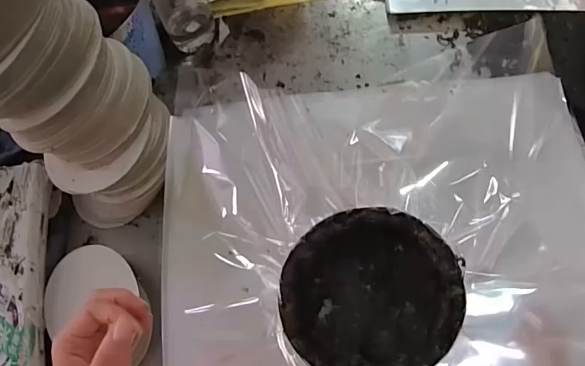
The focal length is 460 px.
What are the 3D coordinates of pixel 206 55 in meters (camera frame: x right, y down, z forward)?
(-0.135, -0.189, 0.677)

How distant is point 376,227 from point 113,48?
0.343m

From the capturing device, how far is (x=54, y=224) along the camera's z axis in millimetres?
608

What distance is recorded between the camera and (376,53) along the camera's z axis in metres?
0.622

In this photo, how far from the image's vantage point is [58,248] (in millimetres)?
578

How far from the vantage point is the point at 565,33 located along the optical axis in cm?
55.8

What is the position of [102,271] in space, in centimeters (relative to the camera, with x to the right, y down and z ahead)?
(-23.4, 10.7, 52.0)

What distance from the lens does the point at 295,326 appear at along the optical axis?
41.3cm

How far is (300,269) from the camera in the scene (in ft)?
1.460

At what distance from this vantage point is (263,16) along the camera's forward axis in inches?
26.91

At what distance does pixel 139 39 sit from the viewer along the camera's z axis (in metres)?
0.589

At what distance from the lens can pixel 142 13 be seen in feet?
1.901

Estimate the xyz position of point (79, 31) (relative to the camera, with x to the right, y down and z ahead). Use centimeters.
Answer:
(-20.8, -13.5, 38.9)
